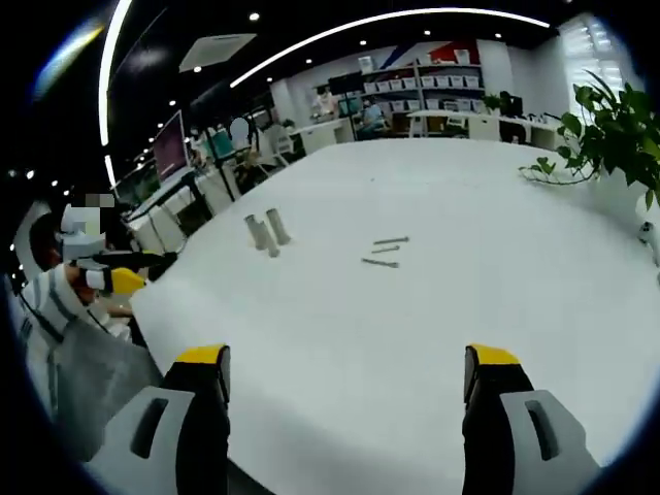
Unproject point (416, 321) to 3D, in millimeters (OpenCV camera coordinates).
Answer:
(87, 78, 233)

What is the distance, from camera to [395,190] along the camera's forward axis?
452 millimetres

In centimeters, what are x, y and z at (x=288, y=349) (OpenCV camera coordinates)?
(-6.0, 11.1, 23.1)

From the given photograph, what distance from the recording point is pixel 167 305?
12.05 inches

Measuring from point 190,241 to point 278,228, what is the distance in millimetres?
284

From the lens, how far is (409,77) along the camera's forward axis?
253.5 centimetres

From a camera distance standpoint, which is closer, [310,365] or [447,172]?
[310,365]

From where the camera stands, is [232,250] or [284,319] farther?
[232,250]

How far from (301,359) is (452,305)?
0.19 metres

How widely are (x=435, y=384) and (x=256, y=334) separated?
0.22 meters

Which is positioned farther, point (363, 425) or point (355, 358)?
point (355, 358)

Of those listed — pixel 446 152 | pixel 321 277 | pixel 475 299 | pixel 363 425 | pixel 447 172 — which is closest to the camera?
pixel 363 425

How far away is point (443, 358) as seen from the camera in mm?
193

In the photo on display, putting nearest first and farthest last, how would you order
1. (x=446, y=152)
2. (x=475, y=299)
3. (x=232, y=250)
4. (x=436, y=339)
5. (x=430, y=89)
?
(x=436, y=339) → (x=475, y=299) → (x=232, y=250) → (x=446, y=152) → (x=430, y=89)

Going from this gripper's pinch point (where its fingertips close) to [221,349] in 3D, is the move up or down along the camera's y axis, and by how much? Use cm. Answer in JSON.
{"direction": "up", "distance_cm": 2.7}

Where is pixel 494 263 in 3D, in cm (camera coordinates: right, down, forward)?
(22.7, 1.5, 26.7)

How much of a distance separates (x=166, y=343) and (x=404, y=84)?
391.7cm

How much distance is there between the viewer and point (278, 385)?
0.655ft

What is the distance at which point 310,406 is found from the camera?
0.18 meters

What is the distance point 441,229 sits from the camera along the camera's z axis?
0.34 metres

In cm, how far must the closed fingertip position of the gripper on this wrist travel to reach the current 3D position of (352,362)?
10.0

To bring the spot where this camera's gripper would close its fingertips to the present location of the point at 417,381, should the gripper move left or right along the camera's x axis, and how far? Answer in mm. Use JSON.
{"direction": "right", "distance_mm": 72}

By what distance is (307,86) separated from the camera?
3.19 m

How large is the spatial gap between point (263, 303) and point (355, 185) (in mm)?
339

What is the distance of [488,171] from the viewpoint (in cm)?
48.1

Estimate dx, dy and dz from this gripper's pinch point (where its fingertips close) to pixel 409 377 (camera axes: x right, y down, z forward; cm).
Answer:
(6.6, 6.3, 6.1)

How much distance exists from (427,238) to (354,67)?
3.98 m
